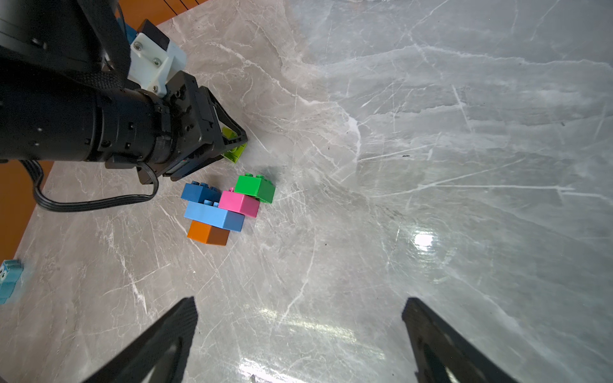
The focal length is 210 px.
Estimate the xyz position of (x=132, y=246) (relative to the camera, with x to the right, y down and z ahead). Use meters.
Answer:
(-0.254, 0.085, 0.326)

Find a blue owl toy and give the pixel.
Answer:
[8, 278]

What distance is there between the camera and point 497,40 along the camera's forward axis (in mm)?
208

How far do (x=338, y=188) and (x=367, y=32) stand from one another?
0.193m

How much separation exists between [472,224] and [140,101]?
0.922 feet

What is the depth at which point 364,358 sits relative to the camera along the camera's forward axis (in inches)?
6.96

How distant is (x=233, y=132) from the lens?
0.881ft

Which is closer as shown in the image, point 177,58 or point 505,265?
point 505,265

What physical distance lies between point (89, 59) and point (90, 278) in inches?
14.66

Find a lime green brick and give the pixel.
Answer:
(233, 153)

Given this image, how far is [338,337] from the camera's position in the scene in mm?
188

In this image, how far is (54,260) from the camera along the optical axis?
400 mm

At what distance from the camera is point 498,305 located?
0.510ft

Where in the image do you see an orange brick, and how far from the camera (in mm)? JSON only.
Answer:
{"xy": [208, 233], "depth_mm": 237}

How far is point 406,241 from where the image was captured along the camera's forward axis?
0.620 feet

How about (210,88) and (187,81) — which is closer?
(187,81)

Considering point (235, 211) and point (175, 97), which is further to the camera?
point (235, 211)

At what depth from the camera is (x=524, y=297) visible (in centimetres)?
15.1

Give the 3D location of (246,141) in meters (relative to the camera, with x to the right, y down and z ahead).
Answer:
(-0.068, -0.055, 0.278)

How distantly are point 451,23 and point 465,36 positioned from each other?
24 mm
